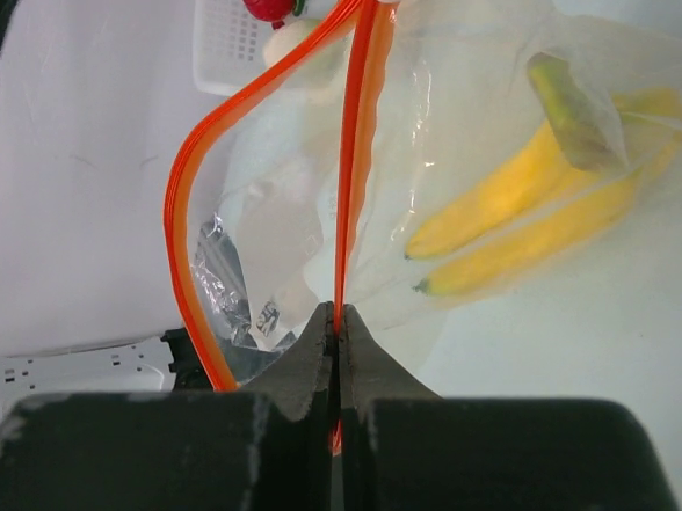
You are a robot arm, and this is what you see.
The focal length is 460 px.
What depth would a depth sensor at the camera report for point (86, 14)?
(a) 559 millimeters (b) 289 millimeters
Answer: (a)
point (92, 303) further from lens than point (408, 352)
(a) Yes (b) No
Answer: (a)
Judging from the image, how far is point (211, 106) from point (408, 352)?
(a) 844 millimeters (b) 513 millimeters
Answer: (b)
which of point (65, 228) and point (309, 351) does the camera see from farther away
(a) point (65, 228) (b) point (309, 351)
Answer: (a)
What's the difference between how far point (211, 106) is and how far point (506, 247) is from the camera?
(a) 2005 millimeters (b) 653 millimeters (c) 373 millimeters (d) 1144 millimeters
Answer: (c)
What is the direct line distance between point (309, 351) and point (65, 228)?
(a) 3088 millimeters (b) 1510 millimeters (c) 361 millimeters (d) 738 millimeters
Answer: (d)
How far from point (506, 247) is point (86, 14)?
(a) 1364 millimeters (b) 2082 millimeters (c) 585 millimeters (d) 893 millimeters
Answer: (c)
